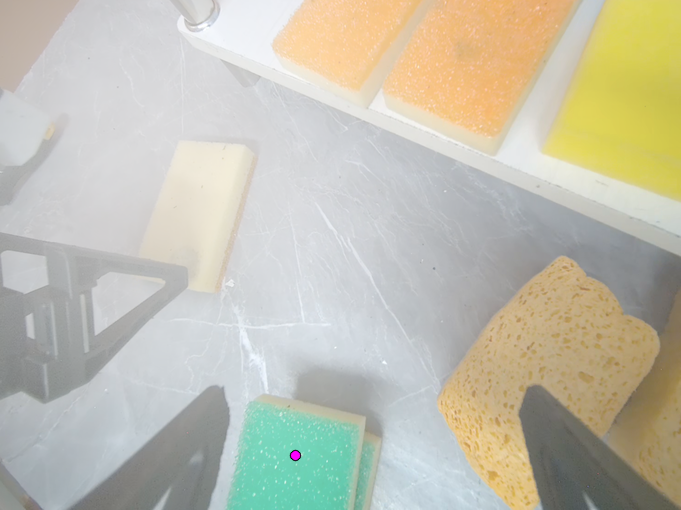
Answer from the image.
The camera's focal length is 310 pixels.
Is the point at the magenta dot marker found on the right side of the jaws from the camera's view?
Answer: no
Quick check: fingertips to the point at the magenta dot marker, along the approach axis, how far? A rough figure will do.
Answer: about 36 mm
